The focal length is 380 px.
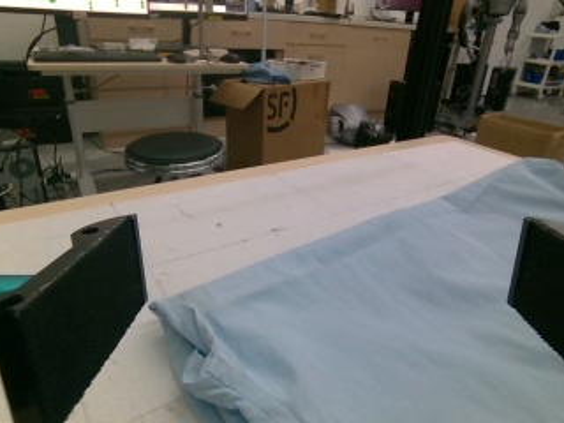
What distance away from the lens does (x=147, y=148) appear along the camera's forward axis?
1.235 meters

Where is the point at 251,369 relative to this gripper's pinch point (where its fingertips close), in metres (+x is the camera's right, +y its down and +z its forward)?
(-0.028, 0.076, 0.089)

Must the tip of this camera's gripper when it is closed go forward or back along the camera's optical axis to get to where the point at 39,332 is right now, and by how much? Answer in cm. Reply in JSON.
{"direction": "back", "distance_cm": 5.7}

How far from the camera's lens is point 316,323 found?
10.16 inches

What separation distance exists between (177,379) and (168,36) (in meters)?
2.520

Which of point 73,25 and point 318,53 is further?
point 318,53

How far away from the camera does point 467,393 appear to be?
214mm

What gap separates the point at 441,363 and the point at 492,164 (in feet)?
1.466

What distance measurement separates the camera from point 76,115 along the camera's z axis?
1.788 m

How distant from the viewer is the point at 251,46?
266.5 centimetres

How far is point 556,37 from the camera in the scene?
3942mm

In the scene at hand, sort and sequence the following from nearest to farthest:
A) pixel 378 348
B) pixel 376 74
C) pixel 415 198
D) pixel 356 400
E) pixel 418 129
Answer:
pixel 356 400
pixel 378 348
pixel 415 198
pixel 418 129
pixel 376 74

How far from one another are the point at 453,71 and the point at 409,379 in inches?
153.08

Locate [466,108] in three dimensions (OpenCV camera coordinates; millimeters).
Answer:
(1694, -948, 3471)

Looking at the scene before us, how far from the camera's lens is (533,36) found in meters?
4.055

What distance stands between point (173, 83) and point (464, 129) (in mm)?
2441

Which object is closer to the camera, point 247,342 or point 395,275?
point 247,342

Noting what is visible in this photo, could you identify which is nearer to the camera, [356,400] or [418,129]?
[356,400]

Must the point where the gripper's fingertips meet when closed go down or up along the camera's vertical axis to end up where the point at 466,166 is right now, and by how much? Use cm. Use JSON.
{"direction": "up", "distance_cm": 7.5}

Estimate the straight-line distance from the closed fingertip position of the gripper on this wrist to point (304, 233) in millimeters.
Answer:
257

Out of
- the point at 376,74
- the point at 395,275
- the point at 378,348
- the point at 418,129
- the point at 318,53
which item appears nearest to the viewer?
the point at 378,348

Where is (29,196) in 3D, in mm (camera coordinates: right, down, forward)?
(-994, -59, 1516)

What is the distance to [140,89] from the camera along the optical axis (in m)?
2.350

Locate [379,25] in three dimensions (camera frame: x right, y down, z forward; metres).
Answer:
(0.827, -1.571, 3.202)

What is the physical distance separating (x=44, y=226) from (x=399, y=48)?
3.614 m

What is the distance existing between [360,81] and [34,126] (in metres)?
2.486

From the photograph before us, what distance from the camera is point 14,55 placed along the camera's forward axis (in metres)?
2.484
